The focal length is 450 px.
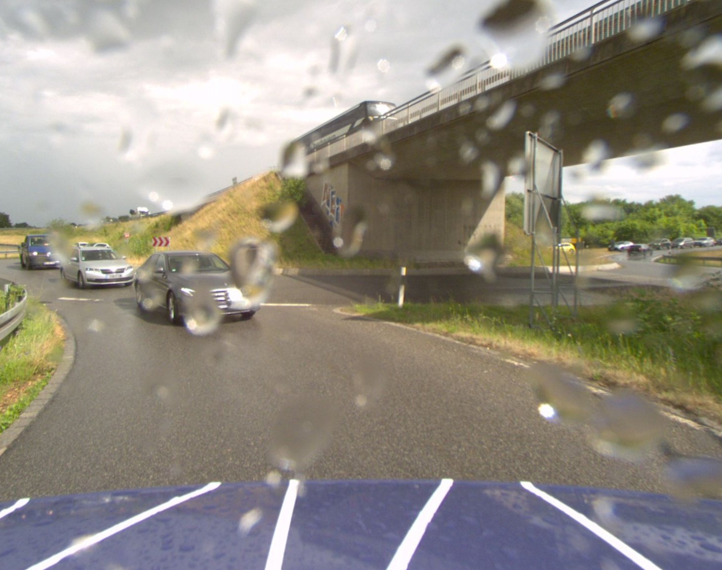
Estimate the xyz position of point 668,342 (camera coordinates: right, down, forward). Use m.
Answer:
(4.58, 0.84, 7.75)

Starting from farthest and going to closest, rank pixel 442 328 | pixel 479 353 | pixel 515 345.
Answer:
pixel 442 328 → pixel 515 345 → pixel 479 353

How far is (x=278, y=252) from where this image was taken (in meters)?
24.8

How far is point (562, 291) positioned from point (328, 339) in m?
5.24

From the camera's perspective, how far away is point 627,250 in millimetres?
60783

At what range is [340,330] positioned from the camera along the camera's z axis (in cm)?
907

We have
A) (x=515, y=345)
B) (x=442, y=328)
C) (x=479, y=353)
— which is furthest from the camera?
(x=442, y=328)

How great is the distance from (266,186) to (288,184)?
3.66 metres

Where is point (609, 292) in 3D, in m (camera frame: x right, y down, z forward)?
(5.06, 0.11, 10.35)

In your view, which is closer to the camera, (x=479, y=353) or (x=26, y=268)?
(x=479, y=353)

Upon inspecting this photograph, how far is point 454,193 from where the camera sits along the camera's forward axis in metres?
29.0

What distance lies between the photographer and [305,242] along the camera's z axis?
2539 cm

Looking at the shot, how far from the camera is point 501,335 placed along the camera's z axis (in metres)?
8.33

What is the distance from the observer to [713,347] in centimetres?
622

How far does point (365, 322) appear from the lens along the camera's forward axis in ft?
33.5

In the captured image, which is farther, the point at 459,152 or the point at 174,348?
the point at 459,152

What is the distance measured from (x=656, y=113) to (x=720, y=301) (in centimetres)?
730

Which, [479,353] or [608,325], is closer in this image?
[479,353]

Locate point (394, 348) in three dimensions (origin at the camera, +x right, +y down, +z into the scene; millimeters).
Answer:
(465, 1010, 7576)

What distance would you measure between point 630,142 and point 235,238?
19.3m

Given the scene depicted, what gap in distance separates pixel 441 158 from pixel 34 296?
656 inches

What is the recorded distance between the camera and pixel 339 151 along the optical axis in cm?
2630

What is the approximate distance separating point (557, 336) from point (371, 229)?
61.2 ft
